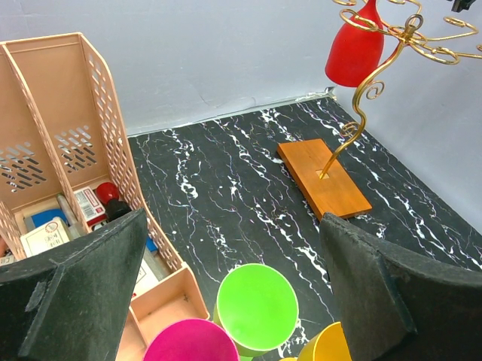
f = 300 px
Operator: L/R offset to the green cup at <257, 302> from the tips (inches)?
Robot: right 1.0 inches
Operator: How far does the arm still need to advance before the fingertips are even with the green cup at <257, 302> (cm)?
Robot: approximately 2.3 centimeters
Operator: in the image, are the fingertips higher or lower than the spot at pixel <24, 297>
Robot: higher
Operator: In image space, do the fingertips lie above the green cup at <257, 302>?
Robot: yes
